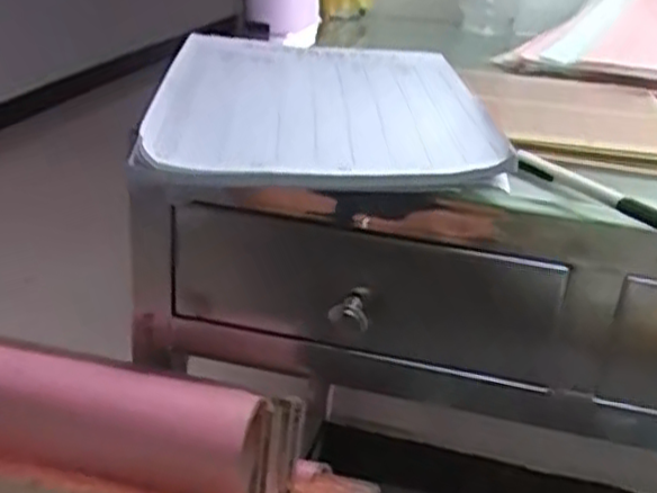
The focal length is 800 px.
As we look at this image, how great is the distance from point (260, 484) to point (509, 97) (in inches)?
13.54

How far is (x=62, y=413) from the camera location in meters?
0.524

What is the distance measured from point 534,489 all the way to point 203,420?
94.0cm

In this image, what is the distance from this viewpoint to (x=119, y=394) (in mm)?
507

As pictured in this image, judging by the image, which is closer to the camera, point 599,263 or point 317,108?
point 599,263

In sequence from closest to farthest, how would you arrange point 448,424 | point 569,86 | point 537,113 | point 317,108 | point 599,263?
1. point 599,263
2. point 317,108
3. point 537,113
4. point 569,86
5. point 448,424

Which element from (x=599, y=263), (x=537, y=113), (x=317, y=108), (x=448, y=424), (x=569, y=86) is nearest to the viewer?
(x=599, y=263)

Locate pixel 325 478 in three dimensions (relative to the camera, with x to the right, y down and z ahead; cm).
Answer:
(-0.2, 16.4, 56.3)

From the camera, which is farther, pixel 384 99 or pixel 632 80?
pixel 632 80

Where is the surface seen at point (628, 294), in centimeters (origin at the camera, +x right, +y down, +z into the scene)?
(17.4, 2.8, 46.1)

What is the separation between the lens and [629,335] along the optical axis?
47.5 centimetres

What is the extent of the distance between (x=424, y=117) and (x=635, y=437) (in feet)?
0.812

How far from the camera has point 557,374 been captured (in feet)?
1.604

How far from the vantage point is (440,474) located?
129.4cm

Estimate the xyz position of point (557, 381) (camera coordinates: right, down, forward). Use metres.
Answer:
(0.141, 0.083, 0.489)

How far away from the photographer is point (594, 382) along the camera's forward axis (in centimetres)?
48.7

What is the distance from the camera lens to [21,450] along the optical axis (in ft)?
1.811

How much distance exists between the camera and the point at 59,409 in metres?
0.523

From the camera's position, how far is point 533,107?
0.620 metres

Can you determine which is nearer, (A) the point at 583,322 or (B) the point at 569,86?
(A) the point at 583,322

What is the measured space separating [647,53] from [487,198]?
0.485 m

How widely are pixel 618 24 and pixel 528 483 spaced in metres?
0.762

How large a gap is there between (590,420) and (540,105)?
25.2 cm
